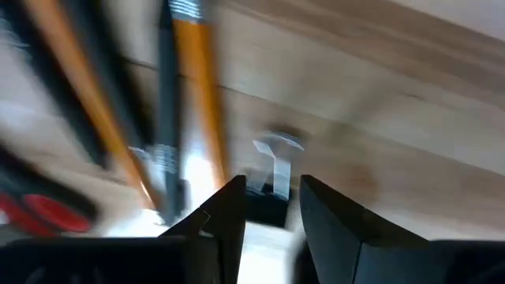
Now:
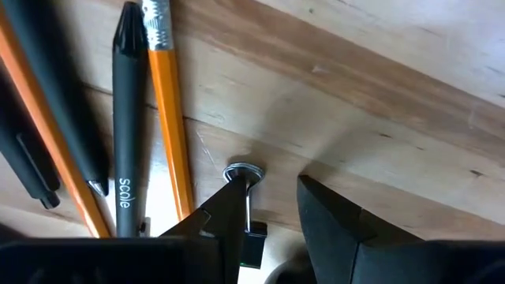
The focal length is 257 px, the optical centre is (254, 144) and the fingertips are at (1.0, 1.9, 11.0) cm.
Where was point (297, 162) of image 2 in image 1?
[324, 126]
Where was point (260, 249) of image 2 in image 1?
[284, 214]
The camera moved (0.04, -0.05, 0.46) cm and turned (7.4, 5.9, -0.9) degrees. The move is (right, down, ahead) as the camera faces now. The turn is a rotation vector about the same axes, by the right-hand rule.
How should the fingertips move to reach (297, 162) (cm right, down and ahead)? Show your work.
Match in image 1: (324, 126)
Lens distortion: small
With the camera's turn undone = (324, 126) rotated by (-7.4, -5.9, 0.9) degrees = (296, 160)
Disparity in y = 160 − 162 = -2 px, too small to triangulate
Estimated depth ≈ 9.8 cm
Right of the camera = (x − centre x) × depth / focal length = (297 − 254) × 9.8 / 257 = 1.6 cm
Down from the camera = (y − centre y) × depth / focal length = (162 − 144) × 9.8 / 257 = 0.7 cm
Offset = (right, down, depth) − fingertips = (1.6, 0.7, 9.8) − (1.0, 1.9, 11.0) = (0.6, -1.2, -1.2) cm
Between the fingers? maybe
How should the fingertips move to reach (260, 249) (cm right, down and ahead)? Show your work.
Match in image 1: (284, 214)
Lens distortion: small
With the camera's turn undone = (284, 214) rotated by (-7.4, -5.9, 0.9) degrees = (257, 251)
Disparity in x = 257 − 260 = -3 px, too small to triangulate
Estimated depth ≈ 12.3 cm
Right of the camera = (x − centre x) × depth / focal length = (260 − 254) × 12.3 / 257 = 0.3 cm
Down from the camera = (y − centre y) × depth / focal length = (249 − 144) × 12.3 / 257 = 5.0 cm
Offset = (right, down, depth) − fingertips = (0.3, 5.0, 12.3) − (1.0, 1.9, 11.0) = (-0.7, 3.1, 1.3) cm
Between the fingers? no
